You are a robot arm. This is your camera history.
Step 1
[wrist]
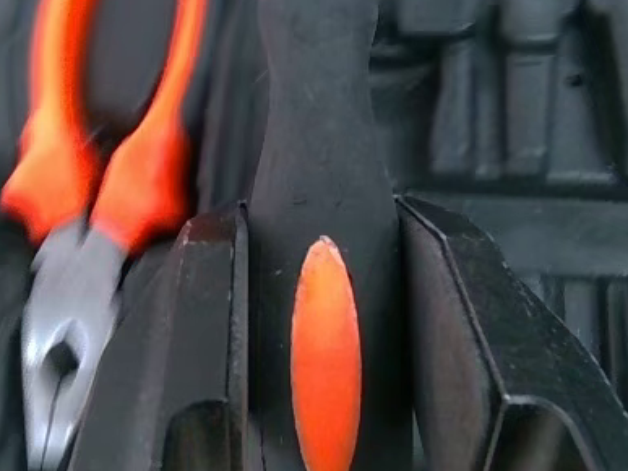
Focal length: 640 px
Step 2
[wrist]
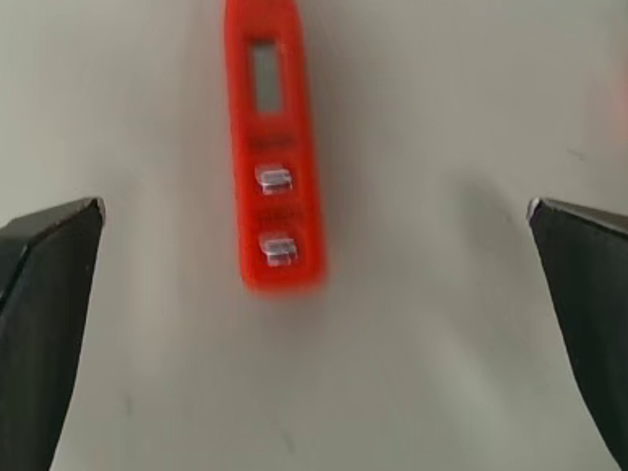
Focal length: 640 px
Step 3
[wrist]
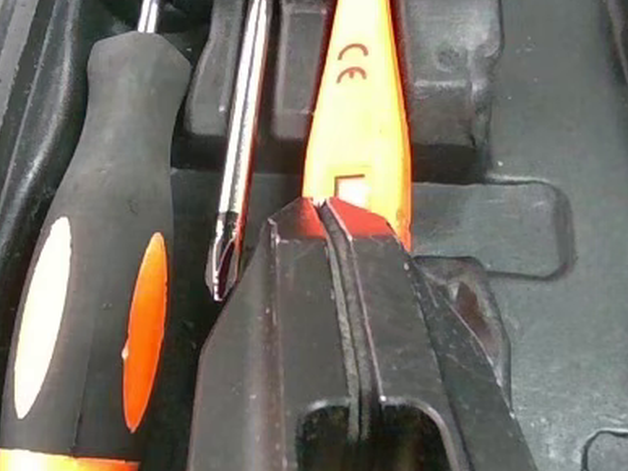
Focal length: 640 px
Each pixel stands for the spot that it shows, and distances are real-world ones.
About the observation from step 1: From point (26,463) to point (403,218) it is 97 millimeters.
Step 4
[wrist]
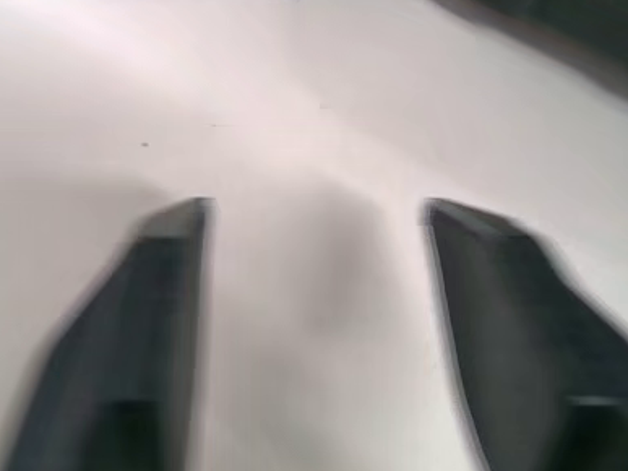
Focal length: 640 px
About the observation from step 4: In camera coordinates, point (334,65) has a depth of 133 millimeters.
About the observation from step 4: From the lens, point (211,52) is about 128 millimeters away.
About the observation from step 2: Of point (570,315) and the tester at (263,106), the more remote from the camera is the tester at (263,106).
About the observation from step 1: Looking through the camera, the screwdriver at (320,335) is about 80 millimeters away.
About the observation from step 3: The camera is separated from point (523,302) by 118 millimeters.
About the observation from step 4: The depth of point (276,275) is 116 millimeters.
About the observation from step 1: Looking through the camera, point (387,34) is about 147 millimeters away.
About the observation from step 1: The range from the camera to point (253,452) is 83 millimeters.
